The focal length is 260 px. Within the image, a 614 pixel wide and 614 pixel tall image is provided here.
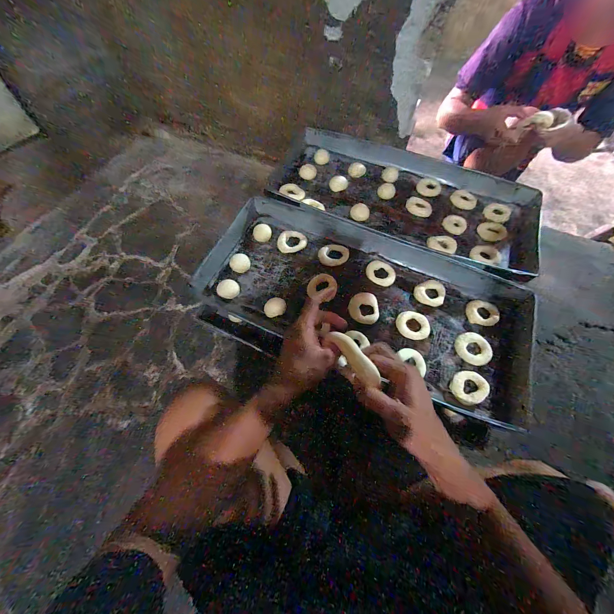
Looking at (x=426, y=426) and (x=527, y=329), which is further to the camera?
(x=527, y=329)

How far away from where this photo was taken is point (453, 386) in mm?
609

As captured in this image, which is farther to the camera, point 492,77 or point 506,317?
point 492,77

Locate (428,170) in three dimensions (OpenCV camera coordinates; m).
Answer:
(0.452, -0.506, 0.970)

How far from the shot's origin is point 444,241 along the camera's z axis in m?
0.79

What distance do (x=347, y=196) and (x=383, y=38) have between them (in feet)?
1.39

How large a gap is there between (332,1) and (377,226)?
60.2 cm

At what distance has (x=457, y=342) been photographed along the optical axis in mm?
661

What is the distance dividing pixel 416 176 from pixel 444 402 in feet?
2.41

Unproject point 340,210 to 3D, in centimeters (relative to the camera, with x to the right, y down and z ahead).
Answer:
(11.0, -31.5, 85.3)

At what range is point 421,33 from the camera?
0.70 meters

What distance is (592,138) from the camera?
0.84 meters

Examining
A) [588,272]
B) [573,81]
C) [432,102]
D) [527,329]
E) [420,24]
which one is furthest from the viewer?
[432,102]

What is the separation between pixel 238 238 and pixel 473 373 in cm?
71.4

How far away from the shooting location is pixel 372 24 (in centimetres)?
72.9

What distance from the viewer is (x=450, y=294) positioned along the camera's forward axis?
0.73 m

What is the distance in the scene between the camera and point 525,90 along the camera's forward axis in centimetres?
83.4

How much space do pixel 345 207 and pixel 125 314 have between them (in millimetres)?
684

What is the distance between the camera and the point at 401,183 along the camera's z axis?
892 mm

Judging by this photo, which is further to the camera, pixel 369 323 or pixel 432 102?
pixel 432 102

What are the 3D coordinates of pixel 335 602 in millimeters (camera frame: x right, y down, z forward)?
(30, 315, 279)

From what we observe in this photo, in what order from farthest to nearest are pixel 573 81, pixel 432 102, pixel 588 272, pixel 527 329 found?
pixel 432 102, pixel 588 272, pixel 573 81, pixel 527 329

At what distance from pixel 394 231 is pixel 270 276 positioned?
418mm
